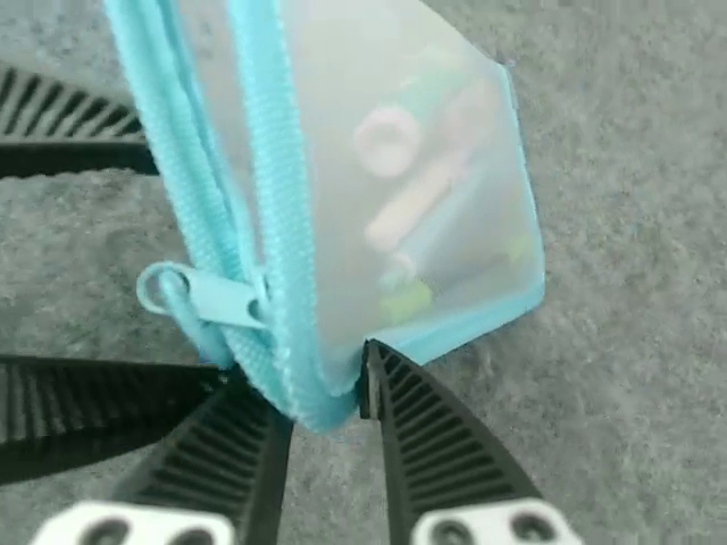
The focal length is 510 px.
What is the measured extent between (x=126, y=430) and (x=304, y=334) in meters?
0.04

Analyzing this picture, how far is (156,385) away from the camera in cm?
10.9

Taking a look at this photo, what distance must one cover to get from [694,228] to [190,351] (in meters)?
0.30

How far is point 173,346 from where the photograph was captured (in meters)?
0.23

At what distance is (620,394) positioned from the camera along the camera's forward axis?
264mm

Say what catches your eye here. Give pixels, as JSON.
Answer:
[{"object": "stationery", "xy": [409, 194]}]

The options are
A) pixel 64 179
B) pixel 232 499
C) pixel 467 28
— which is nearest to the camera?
pixel 232 499

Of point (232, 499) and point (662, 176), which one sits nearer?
point (232, 499)

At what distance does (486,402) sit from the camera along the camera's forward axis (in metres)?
0.25

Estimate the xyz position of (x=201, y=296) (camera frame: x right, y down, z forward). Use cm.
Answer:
(-3.2, 0.4, 9.4)

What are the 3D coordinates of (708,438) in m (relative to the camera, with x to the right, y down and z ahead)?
(0.175, 0.087, 0.268)

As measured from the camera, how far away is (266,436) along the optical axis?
0.10m

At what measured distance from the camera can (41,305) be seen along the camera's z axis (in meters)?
0.22

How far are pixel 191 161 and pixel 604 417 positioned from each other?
0.24 metres

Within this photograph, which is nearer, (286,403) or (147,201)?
(286,403)

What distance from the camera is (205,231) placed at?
0.10 meters

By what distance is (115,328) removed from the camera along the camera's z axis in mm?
226

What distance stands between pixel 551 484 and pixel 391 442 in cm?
18.6
